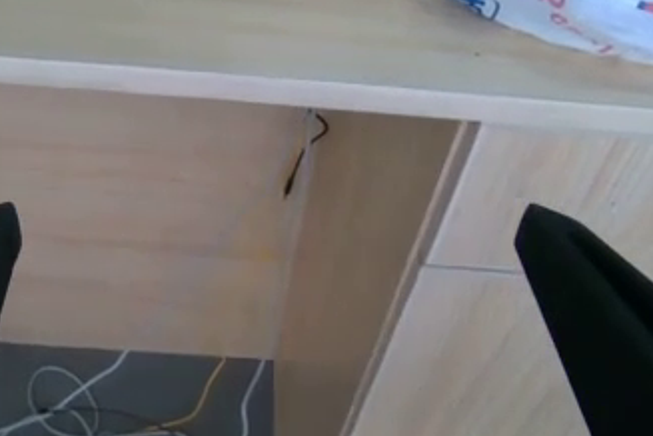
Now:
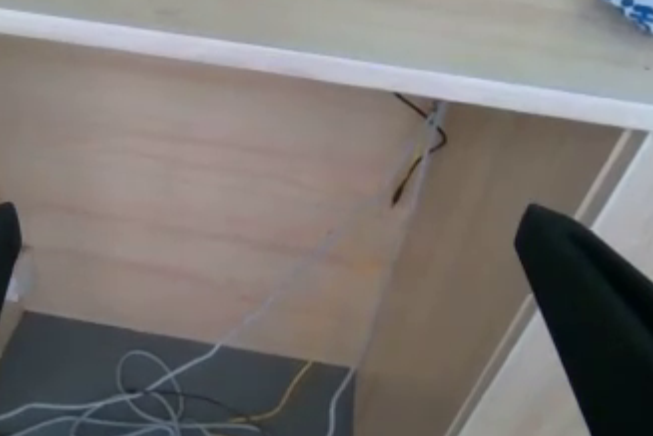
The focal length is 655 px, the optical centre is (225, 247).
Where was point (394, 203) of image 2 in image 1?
[286, 193]
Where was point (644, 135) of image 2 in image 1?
[478, 125]
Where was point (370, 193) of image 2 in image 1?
[261, 186]
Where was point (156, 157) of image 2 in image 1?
[35, 168]
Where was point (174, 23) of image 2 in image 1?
out of view
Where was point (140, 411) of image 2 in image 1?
[54, 429]
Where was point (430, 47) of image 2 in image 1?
[254, 47]
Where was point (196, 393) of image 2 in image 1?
[108, 406]
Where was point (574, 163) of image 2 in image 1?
[423, 153]
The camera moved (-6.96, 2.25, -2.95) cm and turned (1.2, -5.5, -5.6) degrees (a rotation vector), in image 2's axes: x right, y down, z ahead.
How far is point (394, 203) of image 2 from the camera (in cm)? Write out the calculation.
Match in image 1: (286, 193)
Lens distortion: small
With the camera's turn undone = (286, 193) rotated by (-1.2, 5.5, 5.6) degrees = (354, 215)
Shift in x = 354 − 394 = -40 px
Pixels from centre = 354 − 225 = 129 px
Depth = (focal length × move right − pixels from centre × move ahead) ÷ shift = (655 × (-6.96) − 129 × (-2.95)) ÷ (-40) = (-4558.8 − (-380.55)) ÷ (-40) = -4178.25 ÷ (-40) = 104.5 cm
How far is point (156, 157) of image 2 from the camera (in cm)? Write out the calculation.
Match in image 1: (35, 168)
Lens distortion: small
With the camera's turn undone = (35, 168) rotated by (-1.2, 5.5, 5.6) degrees = (109, 169)
Shift in x = 109 − 156 = -47 px
Pixels from centre = 109 − 225 = -116 px
Depth = (focal length × move right − pixels from centre × move ahead) ÷ shift = (655 × (-6.96) − (-116) × (-2.95)) ÷ (-47) = (-4558.8 − 342.2) ÷ (-47) = -4901 ÷ (-47) = 104.3 cm
